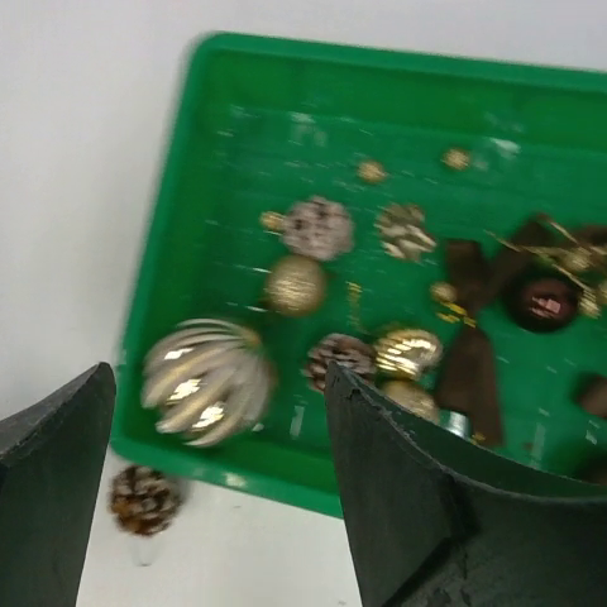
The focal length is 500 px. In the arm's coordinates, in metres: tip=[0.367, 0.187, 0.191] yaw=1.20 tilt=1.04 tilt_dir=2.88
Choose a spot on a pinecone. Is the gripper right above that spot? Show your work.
Pinecone: at (144, 502)
Where the gripper would land: (261, 379)
Gap right in the image ~ -0.073 m
Gap up in the image ~ -0.071 m
Image right, in the arm's axes = (cos(yaw), sin(yaw)) = (cos(1.20), sin(1.20)) = (0.362, 0.932)
Image up, in the arm's axes = (-sin(yaw), cos(yaw)) = (-0.932, 0.362)
Move = gap right * image right + gap up * image up = -0.073 * (0.362, 0.932) + (-0.071) * (-0.932, 0.362) = (0.040, -0.094) m
New position = tip + move = (0.367, 0.187) + (0.040, -0.094) = (0.407, 0.093) m
Distance to move = sqrt(0.040**2 + (-0.094)**2) = 0.102 m
Lined up (within 0.02 m)? 0.102 >= 0.02, so no
